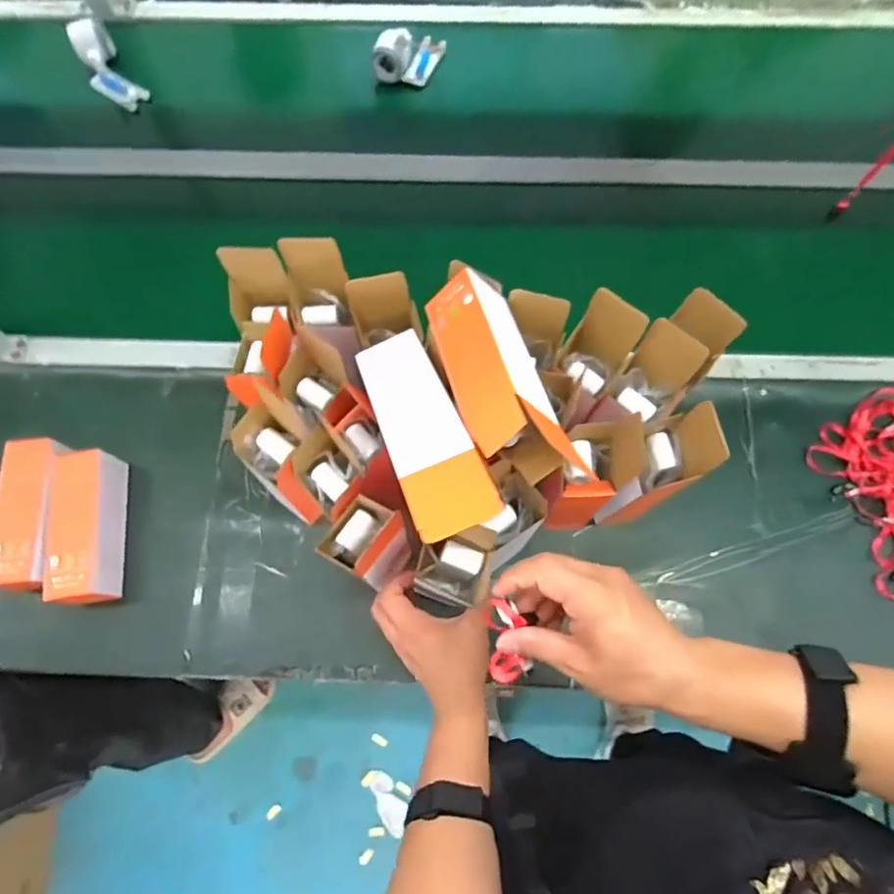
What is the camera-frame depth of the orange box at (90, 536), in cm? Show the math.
Edge pixels: (90, 449), (81, 603)
Real size across the line of sight ≈ 19.3 cm
Size in the image = sqrt((90 - 81)^2 + (603 - 449)^2) = 154 px
Focal length ≈ 560 px
Depth = focal length * real size / size in the image = 560 * 19.3 / 154 = 70.2 cm
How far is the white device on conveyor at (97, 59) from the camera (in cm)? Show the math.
Edge pixels: (73, 20), (135, 112)
Real size across the line of sight ≈ 18.7 cm
Size in the image = sqrt((135 - 73)^2 + (112 - 20)^2) = 111 px
Depth = focal length * real size / size in the image = 560 * 18.7 / 111 = 94.3 cm
